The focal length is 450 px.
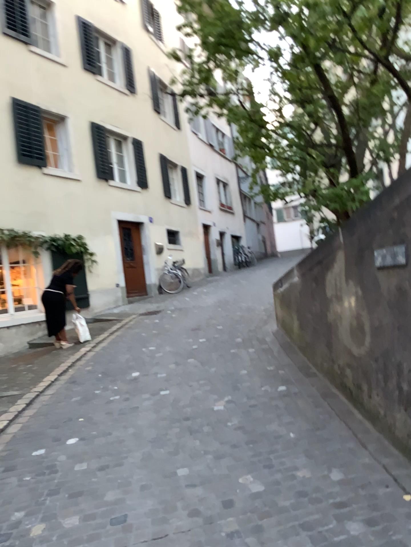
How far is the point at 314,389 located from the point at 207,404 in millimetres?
980

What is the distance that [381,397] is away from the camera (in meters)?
3.07

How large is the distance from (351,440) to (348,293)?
3.68 feet

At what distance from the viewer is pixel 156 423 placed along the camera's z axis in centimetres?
390

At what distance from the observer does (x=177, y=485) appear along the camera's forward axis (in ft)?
9.34

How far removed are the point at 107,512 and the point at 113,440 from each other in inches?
41.5

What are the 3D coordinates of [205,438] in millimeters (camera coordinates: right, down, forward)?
(7, 1311, 3473)

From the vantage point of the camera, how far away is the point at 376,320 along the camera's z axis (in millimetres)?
3080

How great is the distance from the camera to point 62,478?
10.4 ft

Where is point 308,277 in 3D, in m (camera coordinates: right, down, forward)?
(1.10, 0.11, 4.78)

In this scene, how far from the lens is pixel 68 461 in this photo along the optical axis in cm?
342

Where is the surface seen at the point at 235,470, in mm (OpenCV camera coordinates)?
(201, 1318, 2938)

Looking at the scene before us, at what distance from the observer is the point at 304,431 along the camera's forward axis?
3.31 metres

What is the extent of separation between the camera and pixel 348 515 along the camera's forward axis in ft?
7.57

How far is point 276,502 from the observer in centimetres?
250
